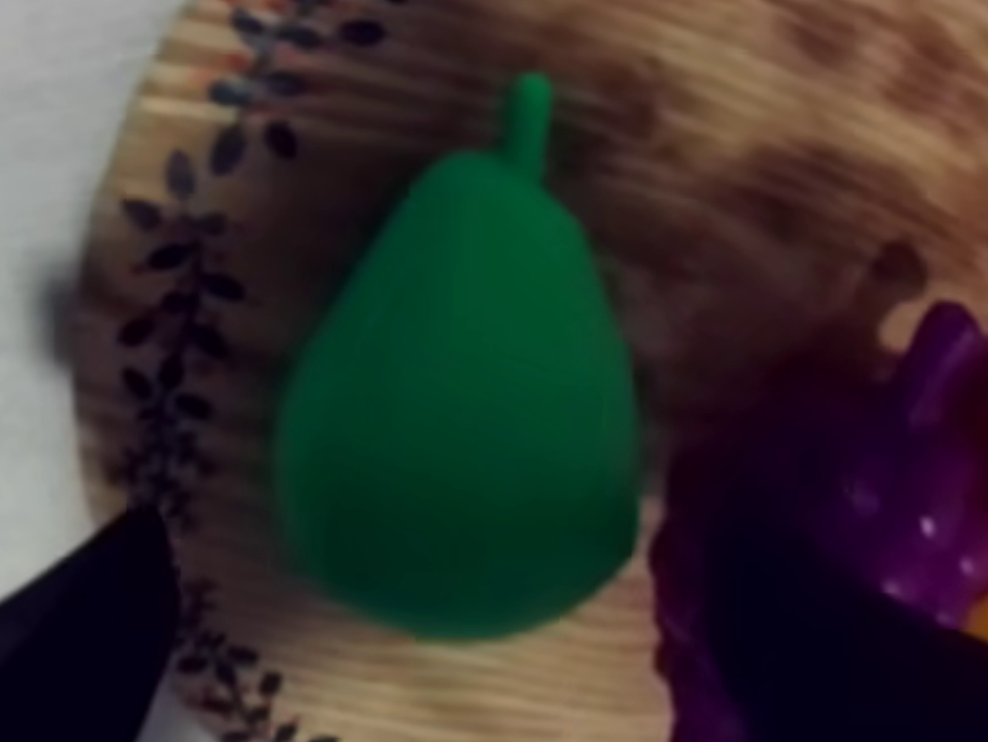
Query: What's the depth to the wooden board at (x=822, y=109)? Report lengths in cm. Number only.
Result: 15.8
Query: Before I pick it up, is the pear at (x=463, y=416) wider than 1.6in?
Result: yes
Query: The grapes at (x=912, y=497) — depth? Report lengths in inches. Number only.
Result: 5.4
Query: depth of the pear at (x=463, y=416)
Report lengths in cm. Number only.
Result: 12.5
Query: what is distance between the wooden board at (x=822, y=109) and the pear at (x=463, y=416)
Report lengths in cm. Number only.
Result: 9.4
